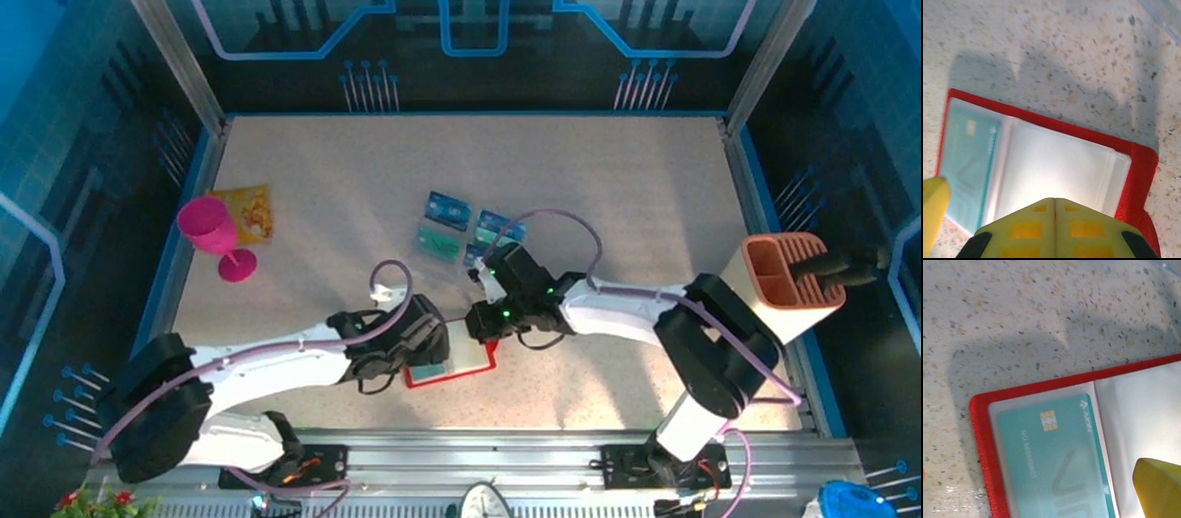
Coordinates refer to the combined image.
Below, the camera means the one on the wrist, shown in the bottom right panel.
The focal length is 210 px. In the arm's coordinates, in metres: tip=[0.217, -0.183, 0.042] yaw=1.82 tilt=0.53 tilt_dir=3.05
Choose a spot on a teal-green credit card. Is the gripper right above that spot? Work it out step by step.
Teal-green credit card: pixel (1057, 467)
Spot straight below the gripper: (1019, 454)
Offset right in the picture ~ 0.021 m
Offset up in the picture ~ -0.008 m
Picture right, in the arm's axes = (cos(yaw), sin(yaw)) = (cos(1.82), sin(1.82)) = (-0.247, 0.969)
Picture up, in the arm's axes = (-sin(yaw), cos(yaw)) = (-0.969, -0.247)
Move = offset right * picture right + offset up * picture up = 0.021 * (-0.247, 0.969) + (-0.008) * (-0.969, -0.247) = (0.003, 0.022) m
Goal = tip + move = (0.217, -0.183) + (0.003, 0.022) = (0.220, -0.161) m
Length of the move = sqrt(0.003**2 + 0.022**2) = 0.022 m
Lined up (within 0.02 m)? 0.022 >= 0.02, so no
